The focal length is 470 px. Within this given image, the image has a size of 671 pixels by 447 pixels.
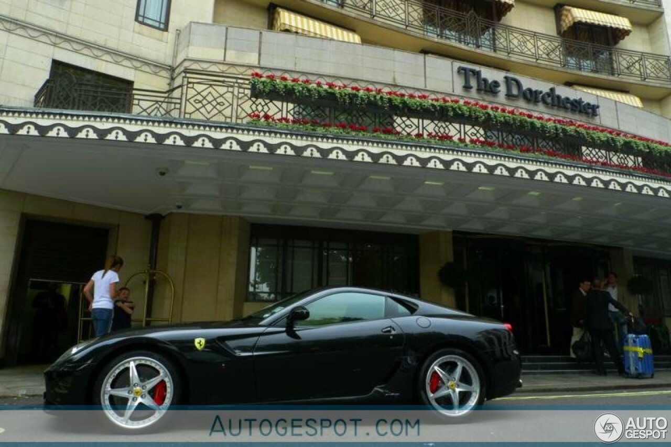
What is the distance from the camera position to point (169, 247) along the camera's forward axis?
10.0 metres

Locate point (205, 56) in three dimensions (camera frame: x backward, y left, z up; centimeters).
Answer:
(-1107, 306, 395)

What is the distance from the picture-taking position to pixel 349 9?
47.4 feet

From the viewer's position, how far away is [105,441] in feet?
12.1

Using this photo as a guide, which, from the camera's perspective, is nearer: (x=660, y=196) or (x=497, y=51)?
(x=660, y=196)

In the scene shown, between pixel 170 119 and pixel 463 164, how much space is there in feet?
15.4

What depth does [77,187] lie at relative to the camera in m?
9.08

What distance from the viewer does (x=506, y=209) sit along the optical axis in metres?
10.2

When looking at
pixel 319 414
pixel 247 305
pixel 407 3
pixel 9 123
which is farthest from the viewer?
pixel 407 3

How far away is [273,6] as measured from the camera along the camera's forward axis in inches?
546

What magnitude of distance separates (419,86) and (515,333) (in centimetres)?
690

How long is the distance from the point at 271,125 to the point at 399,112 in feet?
9.46

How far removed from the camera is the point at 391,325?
459 centimetres

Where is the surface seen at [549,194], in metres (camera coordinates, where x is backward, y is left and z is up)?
(-9.16, -4.18, 0.56)

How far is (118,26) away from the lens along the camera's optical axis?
1116cm

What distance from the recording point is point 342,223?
11.1m

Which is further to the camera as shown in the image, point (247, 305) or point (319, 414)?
point (247, 305)

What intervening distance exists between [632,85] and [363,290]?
18.1 m

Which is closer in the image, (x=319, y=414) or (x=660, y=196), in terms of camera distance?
(x=319, y=414)

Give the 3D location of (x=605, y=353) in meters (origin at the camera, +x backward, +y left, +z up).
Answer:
(-10.92, -6.27, -3.02)

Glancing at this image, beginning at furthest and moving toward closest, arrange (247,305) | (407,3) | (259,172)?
(407,3) > (247,305) > (259,172)

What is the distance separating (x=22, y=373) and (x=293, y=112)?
6.94m

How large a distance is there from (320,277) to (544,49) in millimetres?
12761
